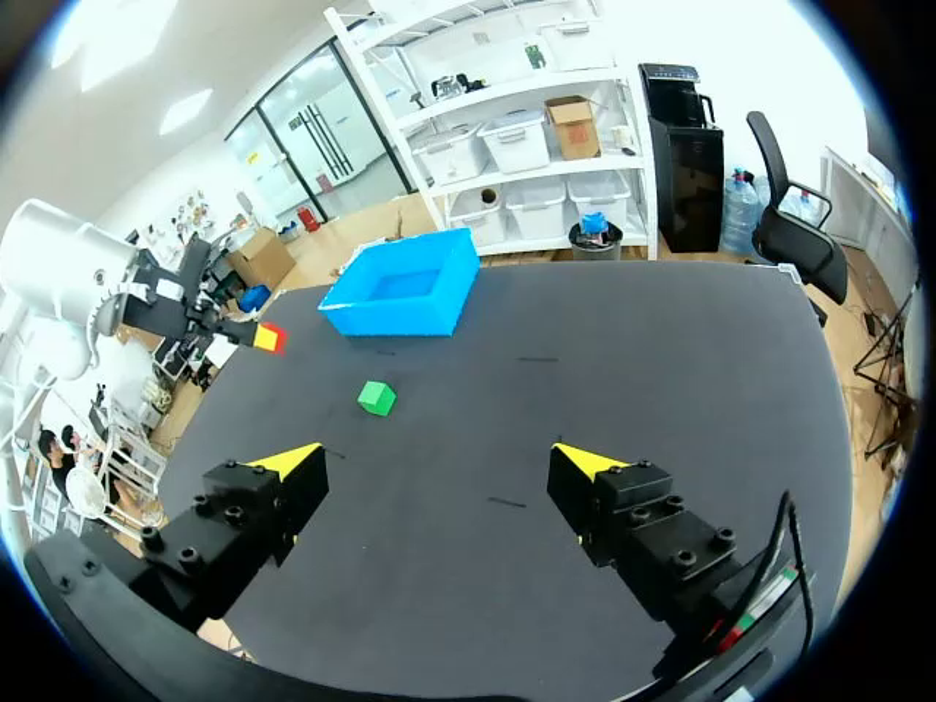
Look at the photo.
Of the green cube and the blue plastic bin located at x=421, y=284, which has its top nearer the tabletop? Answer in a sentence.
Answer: Of the green cube and the blue plastic bin located at x=421, y=284, the green cube is less tall.
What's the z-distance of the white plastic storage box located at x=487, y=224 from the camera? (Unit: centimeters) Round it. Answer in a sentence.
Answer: The z-distance from the camera to the white plastic storage box located at x=487, y=224 is 153 centimetres.
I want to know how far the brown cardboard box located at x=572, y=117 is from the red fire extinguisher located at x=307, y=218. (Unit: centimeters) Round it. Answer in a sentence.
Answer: The actual distance between the brown cardboard box located at x=572, y=117 and the red fire extinguisher located at x=307, y=218 is close to 393 centimetres.
